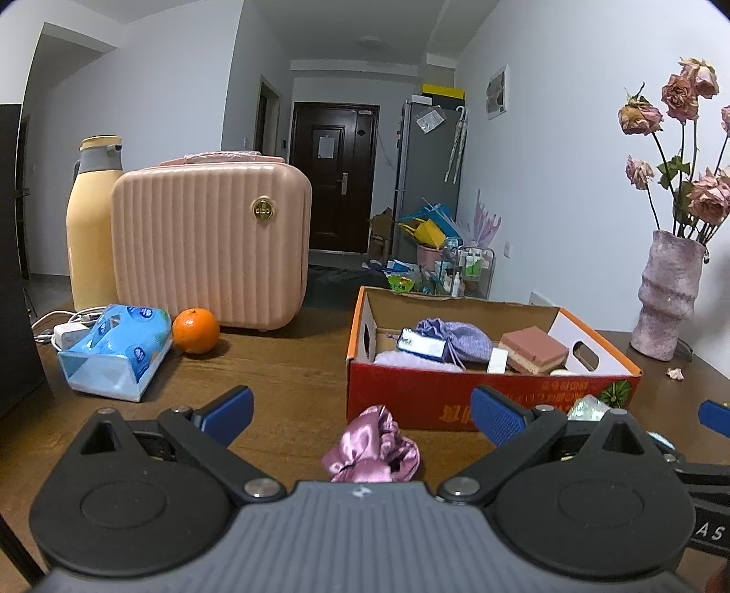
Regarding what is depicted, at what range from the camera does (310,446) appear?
27.4 centimetres

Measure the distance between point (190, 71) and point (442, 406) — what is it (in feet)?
9.83

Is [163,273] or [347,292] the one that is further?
[347,292]

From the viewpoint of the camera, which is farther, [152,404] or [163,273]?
[163,273]

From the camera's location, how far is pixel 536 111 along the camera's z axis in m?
1.36

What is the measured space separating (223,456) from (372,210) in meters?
4.73

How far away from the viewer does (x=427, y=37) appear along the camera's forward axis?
2711mm

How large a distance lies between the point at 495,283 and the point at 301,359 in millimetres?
1766

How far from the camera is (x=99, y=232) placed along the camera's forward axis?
0.42 meters

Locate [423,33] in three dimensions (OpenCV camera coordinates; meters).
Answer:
(0.610, -2.758, 2.621)

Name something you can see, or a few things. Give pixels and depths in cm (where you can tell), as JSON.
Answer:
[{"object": "white charger", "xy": [69, 333]}, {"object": "blue tissue pack", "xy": [117, 349], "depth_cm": 27.3}, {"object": "pink sponge block", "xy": [532, 349], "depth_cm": 40.1}, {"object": "small blue-white pack", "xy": [422, 345], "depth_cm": 36.1}, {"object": "lilac drawstring pouch", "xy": [456, 338], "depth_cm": 42.5}, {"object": "pink ribbed case", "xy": [210, 247], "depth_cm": 41.4}]

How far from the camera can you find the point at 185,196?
0.39 metres

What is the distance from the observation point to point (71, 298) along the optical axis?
50.8 cm

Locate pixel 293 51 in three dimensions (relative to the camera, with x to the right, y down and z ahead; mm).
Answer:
(-870, -3152, 3322)

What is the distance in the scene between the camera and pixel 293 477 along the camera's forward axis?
0.24 m

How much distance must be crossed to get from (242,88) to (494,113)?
2.07 metres

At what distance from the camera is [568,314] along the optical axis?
1.500 feet

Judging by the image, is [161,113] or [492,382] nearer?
[492,382]
